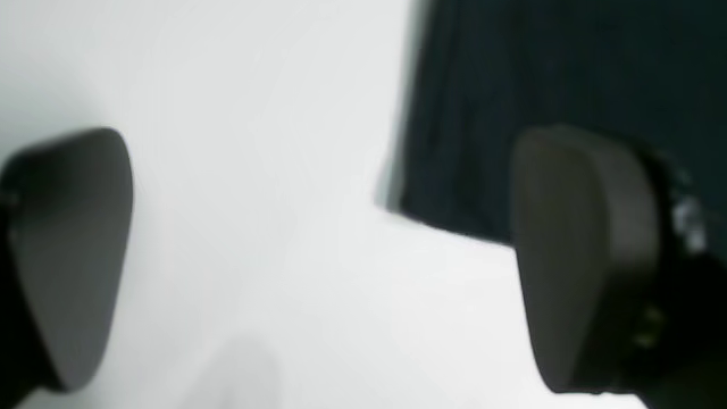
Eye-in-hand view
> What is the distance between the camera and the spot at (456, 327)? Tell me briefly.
Roughly 230 mm.
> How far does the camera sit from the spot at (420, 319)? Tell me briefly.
Close to 228 mm.
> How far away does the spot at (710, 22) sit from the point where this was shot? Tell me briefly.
281 mm or so.
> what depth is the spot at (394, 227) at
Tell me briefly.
That's 234 mm.
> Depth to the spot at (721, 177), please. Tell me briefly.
Looks like 265 mm.
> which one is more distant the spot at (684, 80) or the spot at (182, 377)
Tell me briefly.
The spot at (684, 80) is further.
